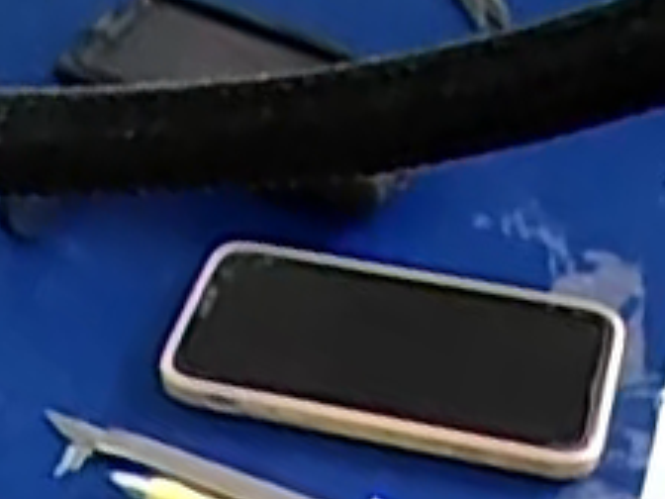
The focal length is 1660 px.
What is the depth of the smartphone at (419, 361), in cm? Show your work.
Edges: (176, 316), (616, 398)
Real size across the line of sight ~ 15.5 cm
Size in the image = sqrt((616 - 176)**2 + (398 - 316)**2) = 448 px
Distance = focal length * real size / size in the image = 1660 * 15.5 / 448 = 57.4 cm
